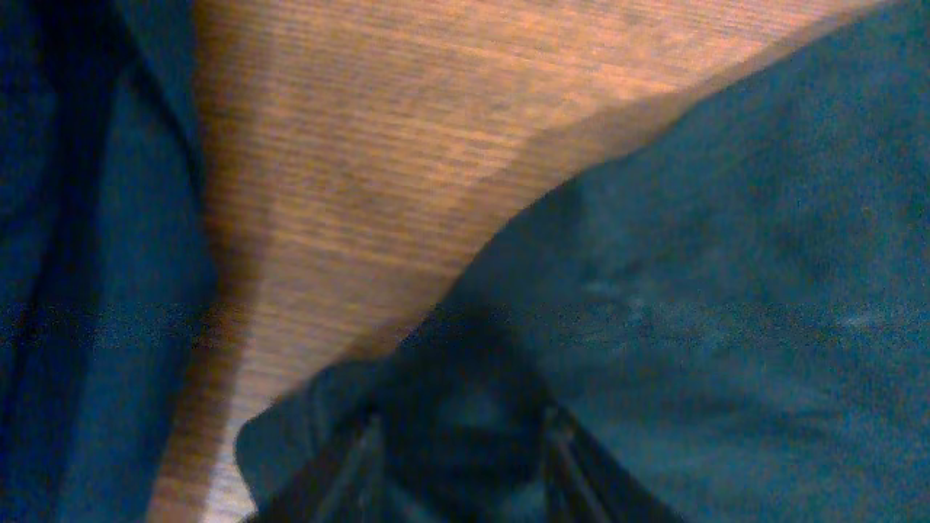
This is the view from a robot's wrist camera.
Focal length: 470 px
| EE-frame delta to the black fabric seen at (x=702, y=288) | right by 2.0 in, then up by 1.0 in, then forward by 0.6 in |
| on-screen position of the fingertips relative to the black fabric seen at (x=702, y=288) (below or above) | below |
